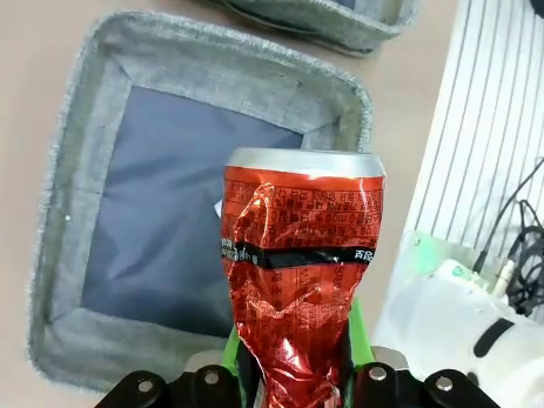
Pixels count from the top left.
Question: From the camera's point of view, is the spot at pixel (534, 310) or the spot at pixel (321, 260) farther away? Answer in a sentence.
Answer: The more distant is the spot at pixel (534, 310).

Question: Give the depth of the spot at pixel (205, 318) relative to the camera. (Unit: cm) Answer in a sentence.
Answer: The depth is 38.2 cm.

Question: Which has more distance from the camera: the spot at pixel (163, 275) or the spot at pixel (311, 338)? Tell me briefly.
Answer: The spot at pixel (163, 275).

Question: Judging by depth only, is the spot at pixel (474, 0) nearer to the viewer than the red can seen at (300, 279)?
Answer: no

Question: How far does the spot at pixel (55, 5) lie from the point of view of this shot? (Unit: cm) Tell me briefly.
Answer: Depth: 33.0 cm.

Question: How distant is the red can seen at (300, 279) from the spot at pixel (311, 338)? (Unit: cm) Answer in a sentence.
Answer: I get 1.9 cm.

